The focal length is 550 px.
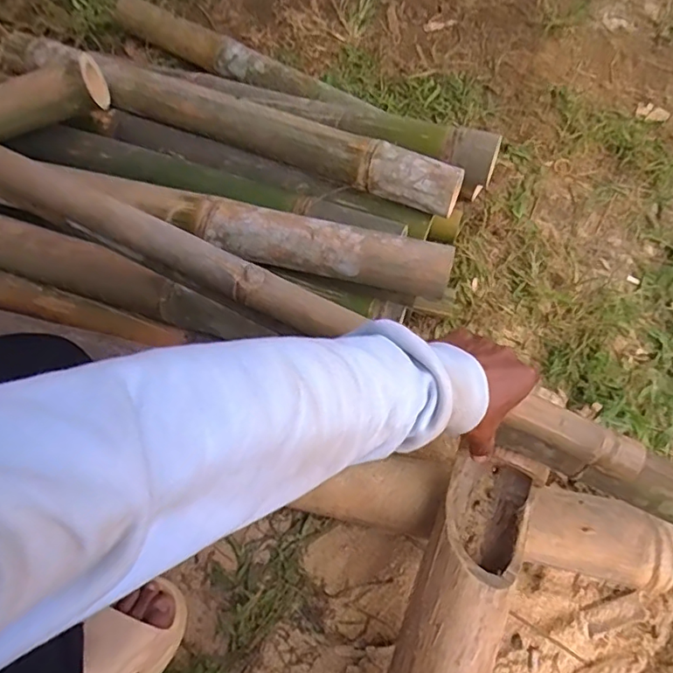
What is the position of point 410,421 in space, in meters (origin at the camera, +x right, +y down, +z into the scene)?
(0.050, 0.058, 0.371)

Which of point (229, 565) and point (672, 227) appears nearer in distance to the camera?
point (229, 565)

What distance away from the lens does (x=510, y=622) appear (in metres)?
0.628

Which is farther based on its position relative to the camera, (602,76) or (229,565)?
(602,76)

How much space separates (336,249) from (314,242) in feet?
0.088

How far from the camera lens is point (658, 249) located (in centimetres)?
82.1

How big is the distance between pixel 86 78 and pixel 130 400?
1.924ft

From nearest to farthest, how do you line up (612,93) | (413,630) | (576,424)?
(576,424), (413,630), (612,93)

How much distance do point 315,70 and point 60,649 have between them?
85.3 cm

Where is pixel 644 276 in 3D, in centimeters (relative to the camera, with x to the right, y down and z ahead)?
(45.4, -8.8, 80.5)

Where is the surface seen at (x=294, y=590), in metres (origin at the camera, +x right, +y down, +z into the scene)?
(-0.048, 0.294, 0.633)

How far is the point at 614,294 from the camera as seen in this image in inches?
29.74

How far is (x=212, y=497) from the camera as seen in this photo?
297 mm

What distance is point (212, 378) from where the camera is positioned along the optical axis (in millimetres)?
272

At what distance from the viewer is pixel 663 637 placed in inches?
24.21

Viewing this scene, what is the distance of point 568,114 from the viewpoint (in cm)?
87.3

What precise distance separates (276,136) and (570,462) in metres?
0.517

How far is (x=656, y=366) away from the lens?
745 millimetres

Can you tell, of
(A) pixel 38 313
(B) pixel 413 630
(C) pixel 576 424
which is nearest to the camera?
(C) pixel 576 424

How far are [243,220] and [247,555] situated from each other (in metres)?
0.400

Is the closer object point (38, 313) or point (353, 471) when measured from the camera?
point (353, 471)

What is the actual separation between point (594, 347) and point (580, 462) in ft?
0.989

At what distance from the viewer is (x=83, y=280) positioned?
680 millimetres
